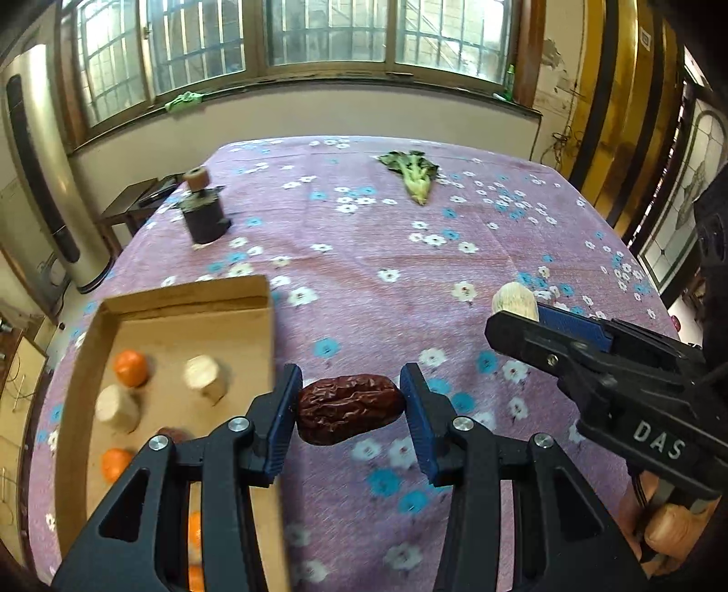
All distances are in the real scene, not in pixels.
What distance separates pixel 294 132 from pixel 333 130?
181mm

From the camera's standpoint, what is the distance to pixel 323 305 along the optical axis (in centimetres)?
26.2

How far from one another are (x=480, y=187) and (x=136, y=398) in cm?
58.3

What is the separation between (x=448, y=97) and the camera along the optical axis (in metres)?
0.97

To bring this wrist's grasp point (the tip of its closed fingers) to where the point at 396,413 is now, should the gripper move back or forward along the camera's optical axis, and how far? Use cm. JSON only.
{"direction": "back", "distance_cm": 2.6}

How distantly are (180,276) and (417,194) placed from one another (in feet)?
1.12

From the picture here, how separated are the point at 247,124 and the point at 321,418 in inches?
54.00

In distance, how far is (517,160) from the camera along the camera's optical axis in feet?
1.90

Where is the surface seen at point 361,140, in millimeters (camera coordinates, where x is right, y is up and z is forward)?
(27, 365, 575)

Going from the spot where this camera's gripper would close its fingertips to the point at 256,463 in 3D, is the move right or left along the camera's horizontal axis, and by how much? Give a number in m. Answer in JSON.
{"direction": "left", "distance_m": 0.026}

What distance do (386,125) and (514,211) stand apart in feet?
3.12

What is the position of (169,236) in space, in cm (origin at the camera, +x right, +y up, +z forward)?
(-26.0, 9.0, 33.6)

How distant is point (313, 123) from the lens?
108.4cm

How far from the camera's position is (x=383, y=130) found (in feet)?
3.65

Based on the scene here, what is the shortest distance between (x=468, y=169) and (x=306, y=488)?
593 mm

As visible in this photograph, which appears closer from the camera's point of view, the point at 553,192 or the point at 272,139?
the point at 553,192

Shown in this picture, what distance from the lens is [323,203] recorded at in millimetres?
384

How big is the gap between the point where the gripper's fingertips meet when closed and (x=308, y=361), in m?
0.10

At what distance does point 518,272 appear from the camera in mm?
296

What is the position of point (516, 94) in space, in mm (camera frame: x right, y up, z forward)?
(796, 979, 894)

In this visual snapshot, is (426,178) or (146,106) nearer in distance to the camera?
(426,178)

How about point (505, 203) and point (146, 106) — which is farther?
point (146, 106)

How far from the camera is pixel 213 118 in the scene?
3.339 ft

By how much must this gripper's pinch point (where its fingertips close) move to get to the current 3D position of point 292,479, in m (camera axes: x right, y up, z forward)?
(-0.039, -0.089, 0.030)

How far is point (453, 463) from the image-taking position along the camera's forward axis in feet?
0.21

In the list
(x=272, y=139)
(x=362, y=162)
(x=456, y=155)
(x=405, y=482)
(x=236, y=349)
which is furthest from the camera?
(x=272, y=139)

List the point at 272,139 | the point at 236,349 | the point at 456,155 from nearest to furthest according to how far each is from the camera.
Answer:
the point at 236,349, the point at 456,155, the point at 272,139
